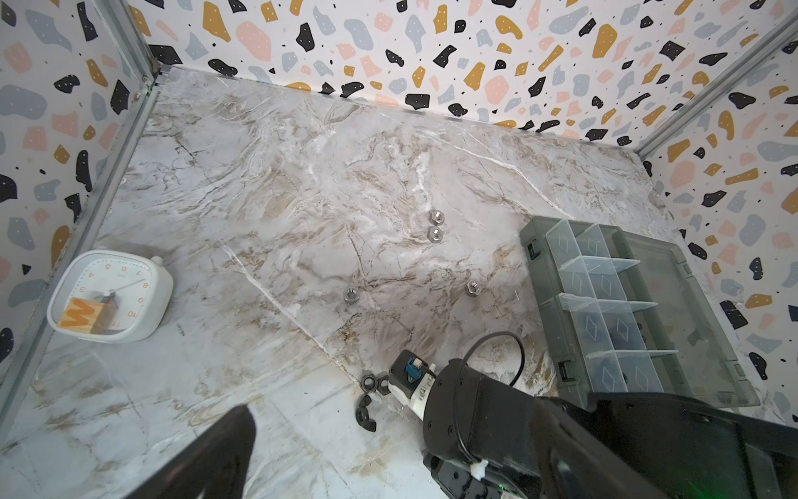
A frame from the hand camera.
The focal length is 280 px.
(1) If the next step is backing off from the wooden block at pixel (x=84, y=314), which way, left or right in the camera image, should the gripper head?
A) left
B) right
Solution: B
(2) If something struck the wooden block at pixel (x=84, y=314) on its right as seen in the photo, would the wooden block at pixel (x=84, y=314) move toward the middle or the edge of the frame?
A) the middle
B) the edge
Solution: B
